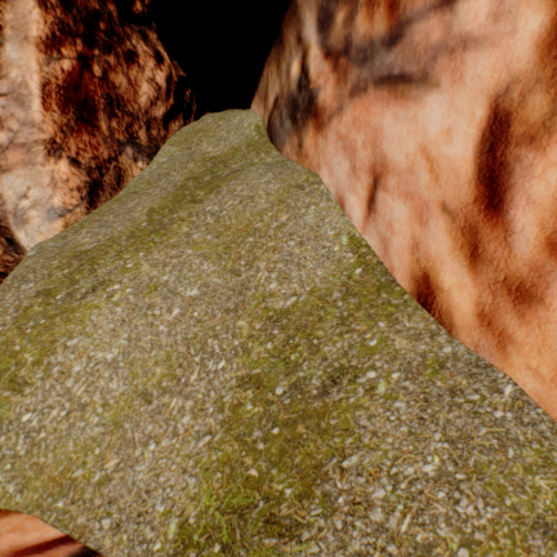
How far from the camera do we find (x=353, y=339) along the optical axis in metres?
3.92

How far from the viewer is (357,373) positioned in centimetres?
367

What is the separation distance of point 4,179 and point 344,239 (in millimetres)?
4966

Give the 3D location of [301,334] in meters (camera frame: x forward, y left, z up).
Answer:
(4.11, -0.21, -0.55)

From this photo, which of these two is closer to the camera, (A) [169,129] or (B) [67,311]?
(B) [67,311]

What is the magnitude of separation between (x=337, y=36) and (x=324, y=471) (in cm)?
456

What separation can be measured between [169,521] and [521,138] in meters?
3.80

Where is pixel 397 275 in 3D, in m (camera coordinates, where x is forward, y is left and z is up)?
(4.20, -1.19, 0.04)

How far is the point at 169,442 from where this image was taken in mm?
3759

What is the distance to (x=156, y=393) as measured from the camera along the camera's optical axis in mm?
4050

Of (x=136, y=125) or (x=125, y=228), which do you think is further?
(x=136, y=125)

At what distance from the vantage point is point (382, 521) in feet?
8.83

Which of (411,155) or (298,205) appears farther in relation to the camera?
(298,205)

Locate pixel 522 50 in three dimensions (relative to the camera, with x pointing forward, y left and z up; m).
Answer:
(2.64, -1.55, 1.46)

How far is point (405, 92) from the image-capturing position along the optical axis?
3.72 m

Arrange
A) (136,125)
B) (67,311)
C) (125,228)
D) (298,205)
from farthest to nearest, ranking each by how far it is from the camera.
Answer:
(136,125), (125,228), (298,205), (67,311)

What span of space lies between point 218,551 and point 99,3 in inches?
278

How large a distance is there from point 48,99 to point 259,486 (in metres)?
5.74

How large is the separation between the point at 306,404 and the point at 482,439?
1346 mm

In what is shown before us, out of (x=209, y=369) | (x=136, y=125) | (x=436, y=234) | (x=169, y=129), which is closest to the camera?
(x=436, y=234)

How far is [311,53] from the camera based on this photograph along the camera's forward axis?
5.43m

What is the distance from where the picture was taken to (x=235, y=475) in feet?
11.0

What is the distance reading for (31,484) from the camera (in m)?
3.82
